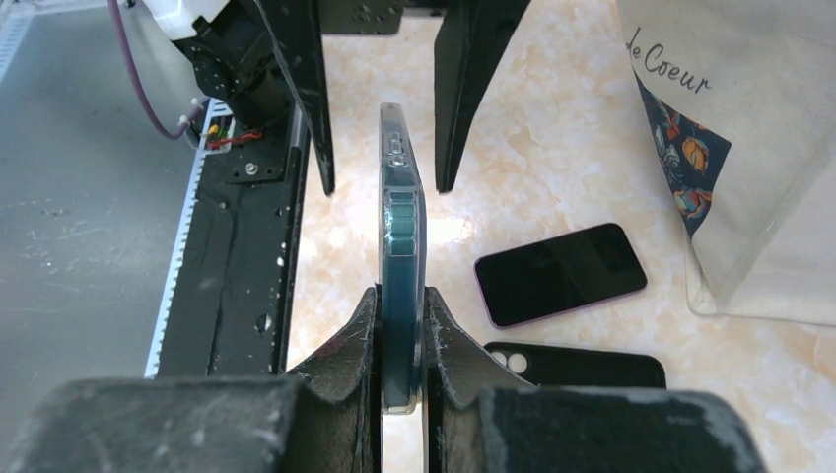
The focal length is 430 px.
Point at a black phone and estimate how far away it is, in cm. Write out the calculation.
Pixel: (576, 270)
Opposite edges: (483, 295), (634, 253)
Span in pixels = √((634 - 483)² + (295 - 253)²) = 157 px
Physical span ≈ 14.4 cm
Depth = focal length · physical span / span in pixels = 430 · 14.4 / 157 = 39.4 cm
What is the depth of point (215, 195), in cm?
48.2
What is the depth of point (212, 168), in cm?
49.9
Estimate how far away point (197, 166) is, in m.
0.505
